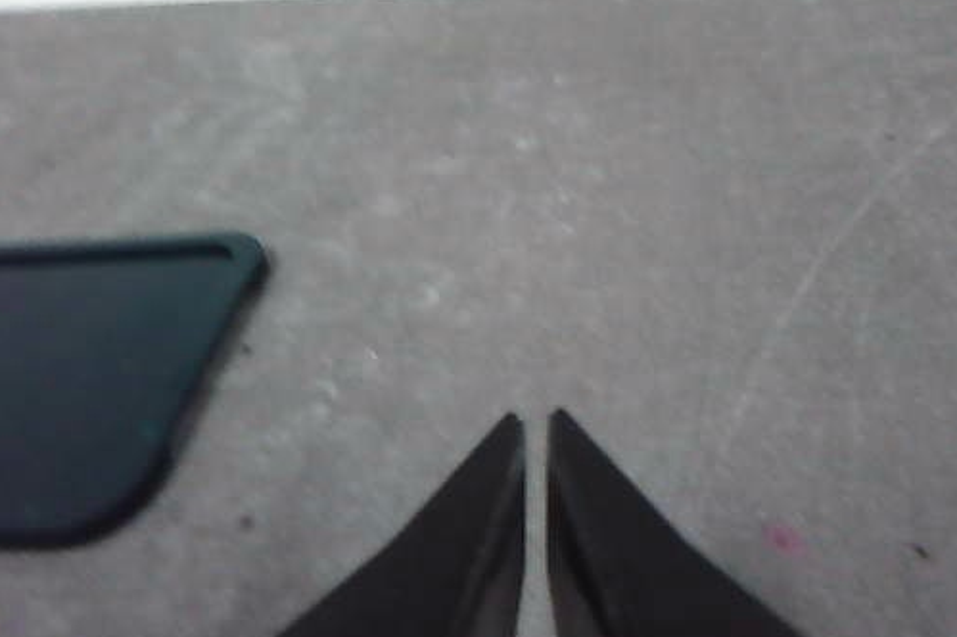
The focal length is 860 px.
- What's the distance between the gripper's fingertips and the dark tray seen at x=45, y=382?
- It's 26.9 cm.
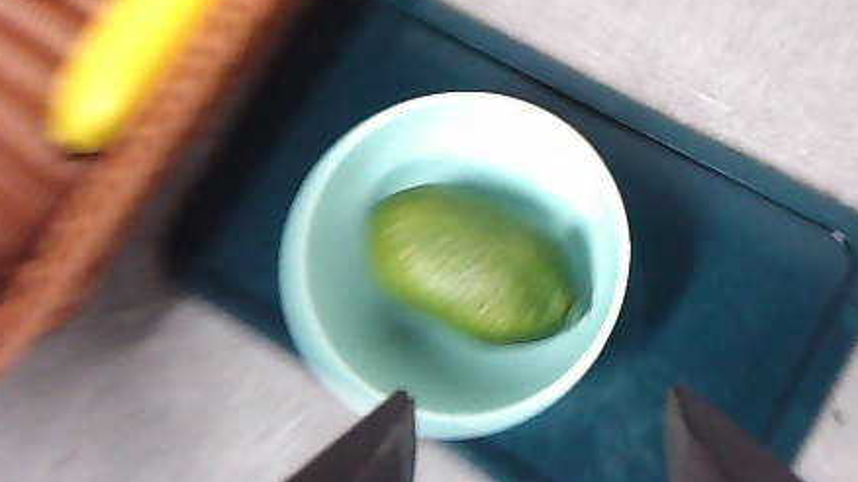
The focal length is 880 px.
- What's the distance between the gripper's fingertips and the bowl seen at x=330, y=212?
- It's 22.1 cm.
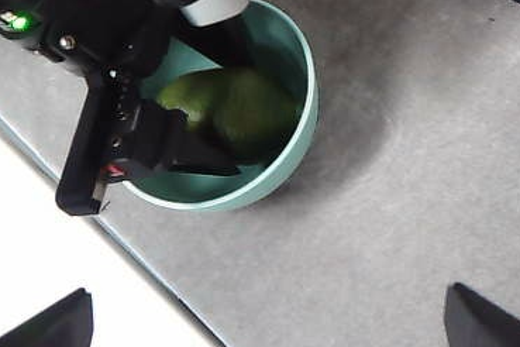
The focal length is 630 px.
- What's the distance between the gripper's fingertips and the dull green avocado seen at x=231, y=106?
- It's 19.7 cm.
